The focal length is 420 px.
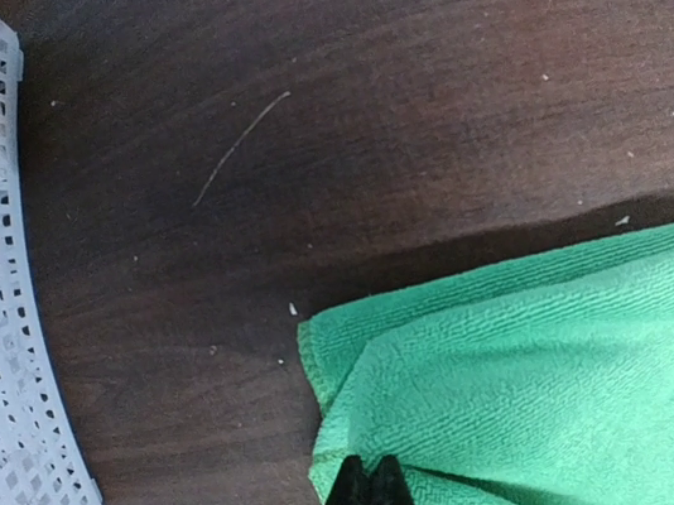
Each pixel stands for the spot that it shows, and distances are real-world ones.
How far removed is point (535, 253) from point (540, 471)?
0.237ft

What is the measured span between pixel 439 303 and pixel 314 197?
5.5cm

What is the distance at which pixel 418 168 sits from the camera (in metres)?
0.136

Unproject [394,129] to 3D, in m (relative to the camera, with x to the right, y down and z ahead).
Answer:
(0.019, -0.041, 0.136)

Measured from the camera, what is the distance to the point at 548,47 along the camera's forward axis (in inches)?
4.75

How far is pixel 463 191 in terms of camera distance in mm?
134

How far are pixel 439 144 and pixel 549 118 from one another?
0.039 metres

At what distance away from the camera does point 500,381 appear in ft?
0.349

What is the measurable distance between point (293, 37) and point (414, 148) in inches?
2.35

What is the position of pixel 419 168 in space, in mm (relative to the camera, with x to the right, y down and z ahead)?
(27, -28, 136)

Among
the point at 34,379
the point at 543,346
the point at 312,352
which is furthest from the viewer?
the point at 34,379

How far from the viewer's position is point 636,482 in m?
0.118

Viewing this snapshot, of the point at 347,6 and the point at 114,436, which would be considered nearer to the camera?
the point at 347,6

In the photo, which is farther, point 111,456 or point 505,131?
point 111,456

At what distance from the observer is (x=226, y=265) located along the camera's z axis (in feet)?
0.511

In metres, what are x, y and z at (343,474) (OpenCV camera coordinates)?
(0.001, 0.047, 0.081)

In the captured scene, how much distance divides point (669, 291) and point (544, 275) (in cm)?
4.1

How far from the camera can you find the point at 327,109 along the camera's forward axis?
14.0cm

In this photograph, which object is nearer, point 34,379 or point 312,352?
point 312,352

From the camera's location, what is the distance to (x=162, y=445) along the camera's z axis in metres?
0.177

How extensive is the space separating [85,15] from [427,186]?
0.177 metres

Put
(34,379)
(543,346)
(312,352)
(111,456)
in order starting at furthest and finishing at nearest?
(111,456), (34,379), (312,352), (543,346)

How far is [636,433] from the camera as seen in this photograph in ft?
0.378
